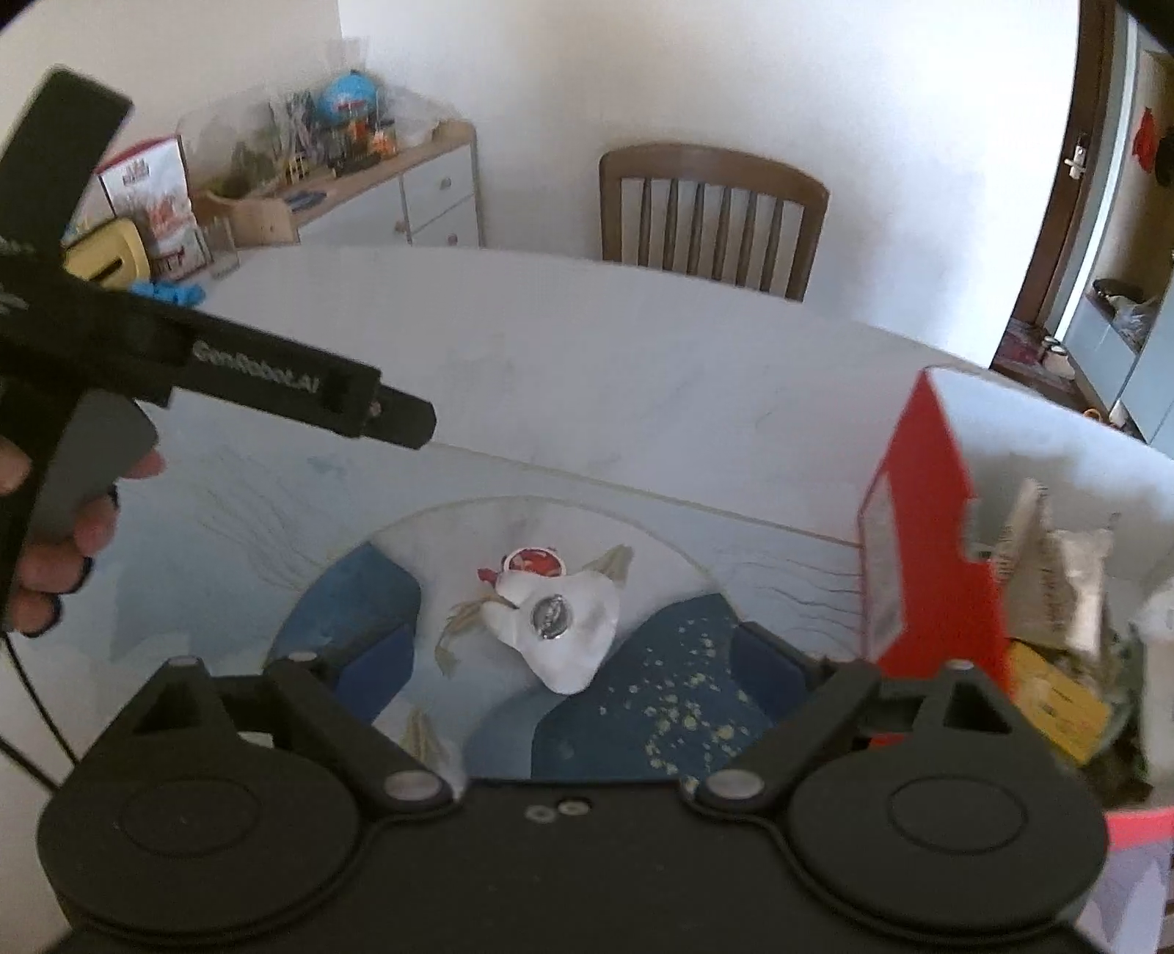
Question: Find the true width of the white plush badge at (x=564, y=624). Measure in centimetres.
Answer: 5.7 centimetres

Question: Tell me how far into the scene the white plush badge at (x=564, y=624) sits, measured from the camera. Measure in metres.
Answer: 0.222 metres

